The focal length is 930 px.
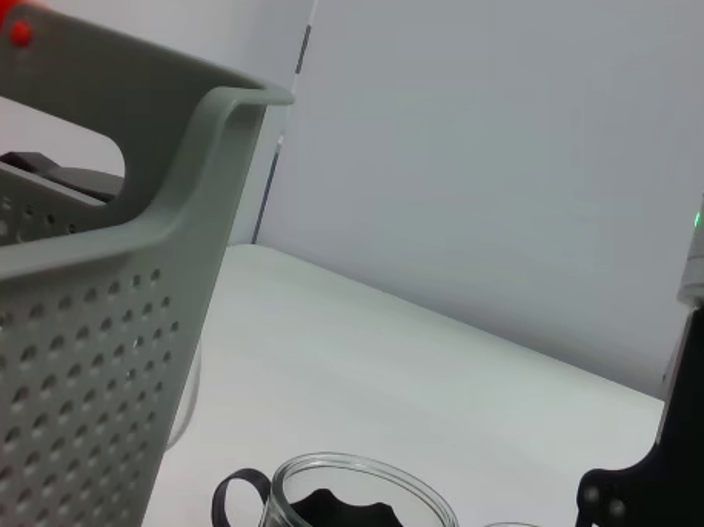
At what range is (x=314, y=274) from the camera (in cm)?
84.2

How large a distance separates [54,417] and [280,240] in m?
0.658

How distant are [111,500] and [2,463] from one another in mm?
74

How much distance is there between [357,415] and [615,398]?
0.886 feet

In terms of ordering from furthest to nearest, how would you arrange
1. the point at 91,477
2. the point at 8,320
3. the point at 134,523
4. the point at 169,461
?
the point at 169,461
the point at 134,523
the point at 91,477
the point at 8,320

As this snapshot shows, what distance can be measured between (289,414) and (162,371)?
0.867 feet

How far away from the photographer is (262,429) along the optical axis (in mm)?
517

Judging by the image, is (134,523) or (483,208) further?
(483,208)

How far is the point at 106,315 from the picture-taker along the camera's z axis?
0.240 metres

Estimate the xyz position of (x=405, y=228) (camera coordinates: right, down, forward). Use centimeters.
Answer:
(4.8, -3.2, 85.4)

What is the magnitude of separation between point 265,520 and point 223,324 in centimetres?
30.6

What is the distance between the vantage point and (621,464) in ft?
2.004

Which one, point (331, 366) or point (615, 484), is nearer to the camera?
point (615, 484)

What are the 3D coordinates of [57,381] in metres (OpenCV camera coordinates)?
(-0.071, 0.028, 0.229)

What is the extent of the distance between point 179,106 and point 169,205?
9.6cm

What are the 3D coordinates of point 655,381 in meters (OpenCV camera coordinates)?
(0.265, 0.103, 0.811)

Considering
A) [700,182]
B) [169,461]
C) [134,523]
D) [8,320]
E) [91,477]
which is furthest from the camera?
[700,182]

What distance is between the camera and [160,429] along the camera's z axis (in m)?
0.305

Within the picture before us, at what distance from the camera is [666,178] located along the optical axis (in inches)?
30.87

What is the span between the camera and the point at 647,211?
792mm

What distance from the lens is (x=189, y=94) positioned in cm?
32.9

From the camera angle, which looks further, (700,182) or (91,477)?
(700,182)

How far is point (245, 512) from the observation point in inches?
16.94
